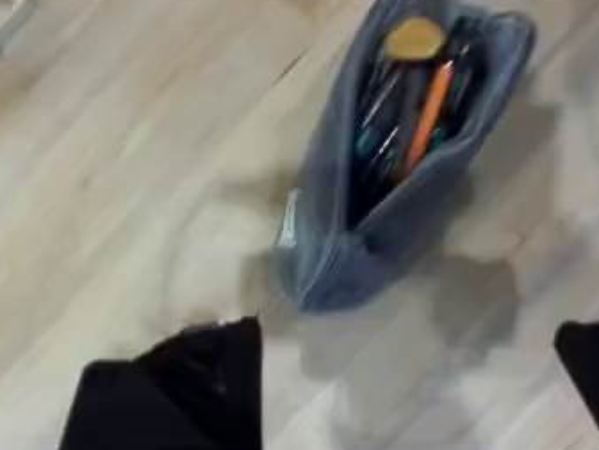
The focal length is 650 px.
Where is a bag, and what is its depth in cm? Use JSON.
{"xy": [368, 227], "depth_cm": 39.0}
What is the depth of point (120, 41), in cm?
48.8
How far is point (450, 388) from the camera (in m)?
0.48
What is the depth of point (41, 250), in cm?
49.7
